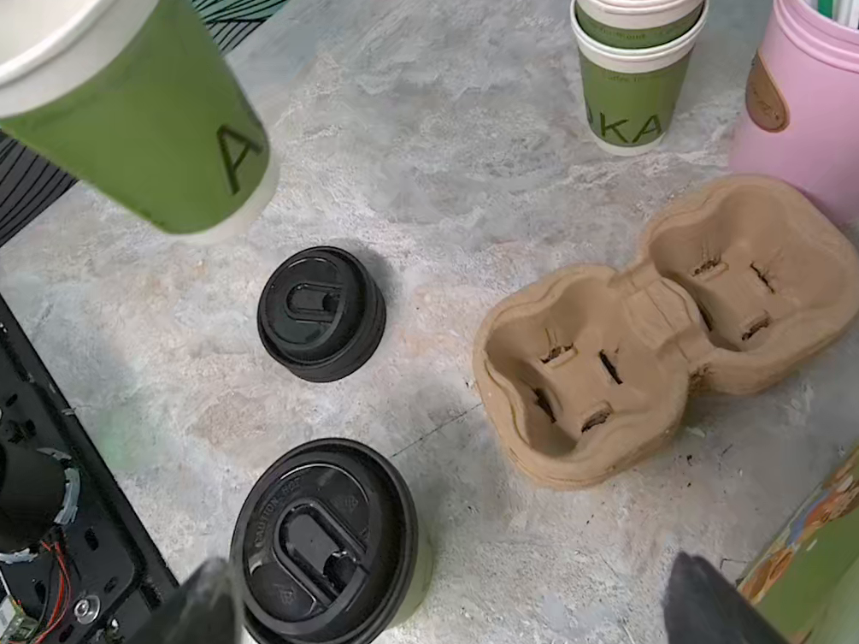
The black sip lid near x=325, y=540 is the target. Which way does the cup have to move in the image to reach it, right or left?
right
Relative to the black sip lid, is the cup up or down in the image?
up
